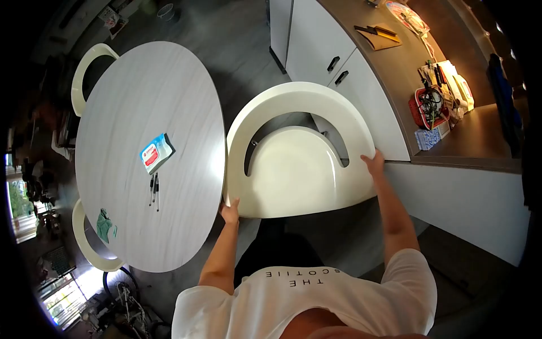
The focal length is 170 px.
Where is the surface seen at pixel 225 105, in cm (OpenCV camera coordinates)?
(-38.2, -50.1, 132.2)

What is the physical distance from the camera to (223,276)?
0.356 meters

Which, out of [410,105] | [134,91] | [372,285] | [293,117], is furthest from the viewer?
[293,117]

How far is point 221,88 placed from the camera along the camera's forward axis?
1.294 metres

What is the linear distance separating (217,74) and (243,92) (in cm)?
30.0

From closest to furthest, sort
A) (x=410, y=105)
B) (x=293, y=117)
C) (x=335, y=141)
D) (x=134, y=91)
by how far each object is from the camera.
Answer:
1. (x=410, y=105)
2. (x=134, y=91)
3. (x=335, y=141)
4. (x=293, y=117)

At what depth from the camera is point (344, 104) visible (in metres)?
0.538

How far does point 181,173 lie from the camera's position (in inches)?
21.98

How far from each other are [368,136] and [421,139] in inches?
8.12

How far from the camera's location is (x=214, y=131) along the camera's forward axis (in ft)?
1.803

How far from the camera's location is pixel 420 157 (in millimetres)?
375

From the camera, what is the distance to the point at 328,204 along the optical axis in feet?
2.548

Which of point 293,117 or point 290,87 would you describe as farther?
point 293,117

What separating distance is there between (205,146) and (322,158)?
1.721 feet

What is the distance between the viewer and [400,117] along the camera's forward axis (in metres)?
0.374

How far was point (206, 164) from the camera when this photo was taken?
21.81 inches

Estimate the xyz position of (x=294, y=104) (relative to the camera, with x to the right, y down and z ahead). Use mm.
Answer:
(84, -226, 603)

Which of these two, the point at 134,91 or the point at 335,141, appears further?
the point at 335,141

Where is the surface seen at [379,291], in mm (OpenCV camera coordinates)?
(173, 203, 183)

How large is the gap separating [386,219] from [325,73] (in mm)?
636

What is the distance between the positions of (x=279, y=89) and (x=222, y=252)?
1.782 ft

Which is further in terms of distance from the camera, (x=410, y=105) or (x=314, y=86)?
(x=314, y=86)

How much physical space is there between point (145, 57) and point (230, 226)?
83.5cm
